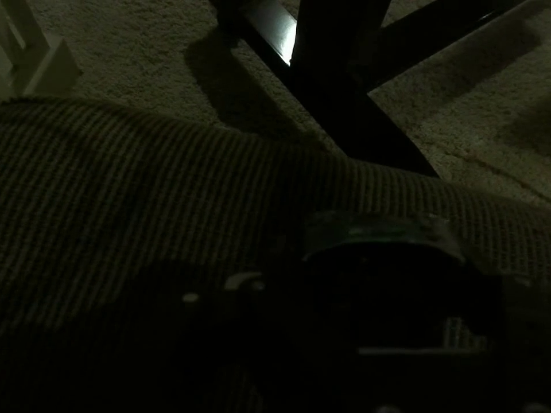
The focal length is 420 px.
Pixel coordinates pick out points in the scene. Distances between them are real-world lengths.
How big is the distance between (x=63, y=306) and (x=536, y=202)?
0.816 metres

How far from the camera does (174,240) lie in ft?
0.754

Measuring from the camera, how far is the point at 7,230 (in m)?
0.223

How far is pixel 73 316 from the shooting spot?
21.1 cm

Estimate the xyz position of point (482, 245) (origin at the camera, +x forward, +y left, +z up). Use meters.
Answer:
(0.238, -0.119, -0.023)

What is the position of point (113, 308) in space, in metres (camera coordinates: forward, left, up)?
(0.214, 0.081, -0.051)

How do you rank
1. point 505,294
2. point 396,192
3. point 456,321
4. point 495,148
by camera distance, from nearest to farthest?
1. point 505,294
2. point 456,321
3. point 396,192
4. point 495,148

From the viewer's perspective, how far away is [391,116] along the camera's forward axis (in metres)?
0.825

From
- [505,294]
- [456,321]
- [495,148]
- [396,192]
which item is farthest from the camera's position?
[495,148]

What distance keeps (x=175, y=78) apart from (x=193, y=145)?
60.5 centimetres

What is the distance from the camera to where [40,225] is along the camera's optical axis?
0.225m

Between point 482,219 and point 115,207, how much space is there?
0.210 m

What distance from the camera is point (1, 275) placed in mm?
215

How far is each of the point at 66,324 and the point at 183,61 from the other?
704mm

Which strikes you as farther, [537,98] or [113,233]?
[537,98]

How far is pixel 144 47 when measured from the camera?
2.713 ft

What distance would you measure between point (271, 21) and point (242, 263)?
65.4cm

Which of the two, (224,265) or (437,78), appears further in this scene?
(437,78)

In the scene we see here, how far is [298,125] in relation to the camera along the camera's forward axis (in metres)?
0.791

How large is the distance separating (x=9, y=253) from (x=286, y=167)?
0.154 meters

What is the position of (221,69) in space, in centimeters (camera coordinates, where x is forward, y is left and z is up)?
(82.5, 10.5, 26.8)

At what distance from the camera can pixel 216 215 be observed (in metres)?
0.236

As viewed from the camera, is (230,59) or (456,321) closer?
(456,321)
